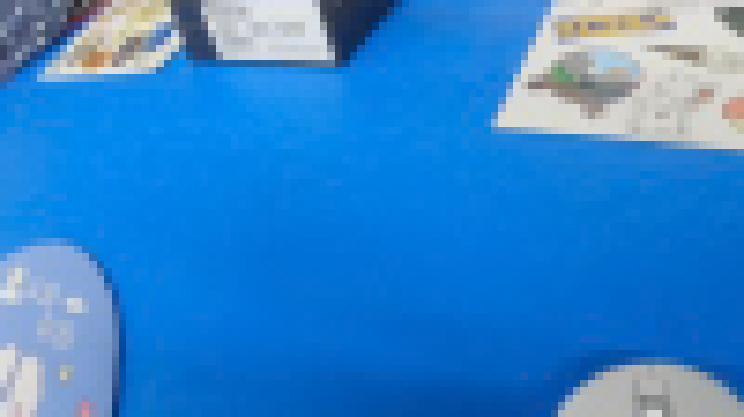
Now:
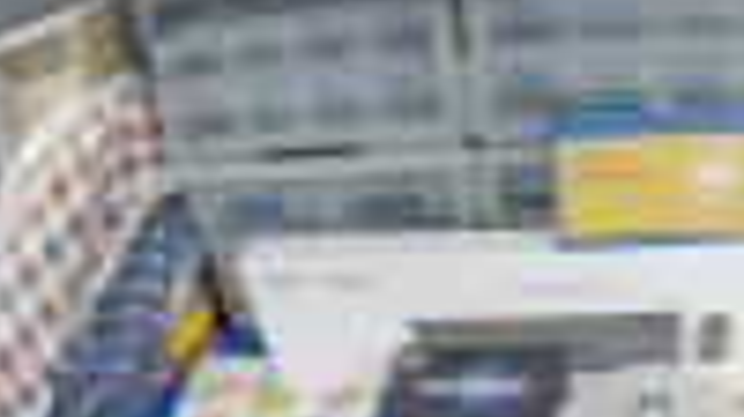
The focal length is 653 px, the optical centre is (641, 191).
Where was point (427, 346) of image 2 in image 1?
out of view
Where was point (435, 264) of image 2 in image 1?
out of view
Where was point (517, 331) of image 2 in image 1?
out of view
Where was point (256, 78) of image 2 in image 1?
out of view
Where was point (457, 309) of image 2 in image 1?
out of view
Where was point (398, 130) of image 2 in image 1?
out of view
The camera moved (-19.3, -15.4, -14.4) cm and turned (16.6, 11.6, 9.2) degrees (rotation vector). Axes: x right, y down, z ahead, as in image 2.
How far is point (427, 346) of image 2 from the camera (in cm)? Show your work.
Match in image 1: out of view, so can't triangulate
Depth by eye ≈ 49.7 cm
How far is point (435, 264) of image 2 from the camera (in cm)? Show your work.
Match in image 1: out of view, so can't triangulate
Depth by eye ≈ 46.6 cm
